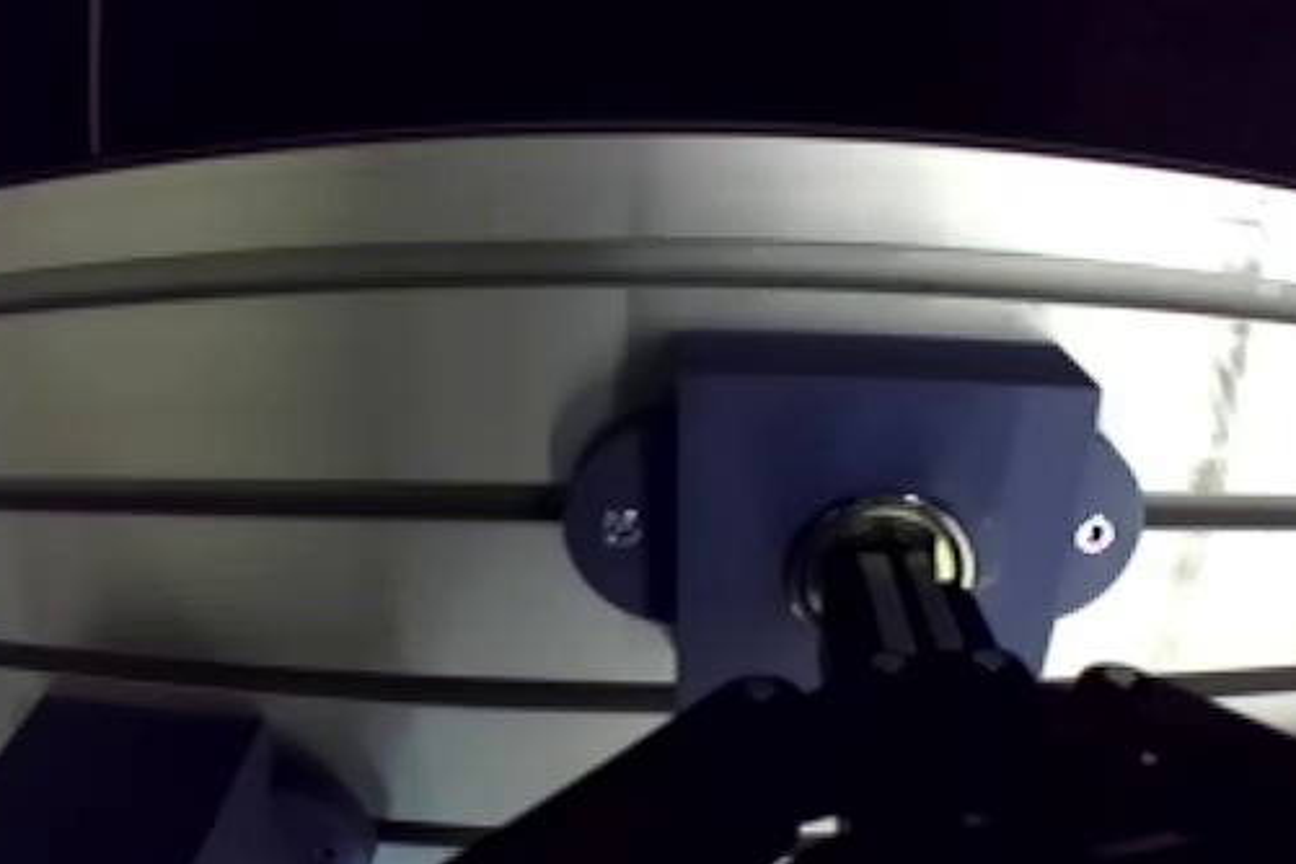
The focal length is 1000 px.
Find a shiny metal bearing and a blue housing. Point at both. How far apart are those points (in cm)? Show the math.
Shiny metal bearing: at (888, 526), depth ≈ 17.2 cm
Blue housing: at (880, 428), depth ≈ 16.7 cm
Offset across the image ≈ 1.7 cm
Depth offset = 17.2 − 16.7 = 0.5 cm
Straight-line distance = √(offset across the image² + depth offset²) = √(1.7² + 0.5²) = 1.8 cm
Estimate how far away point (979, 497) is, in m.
0.173
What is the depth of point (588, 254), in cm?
18.3
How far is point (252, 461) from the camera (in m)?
0.195
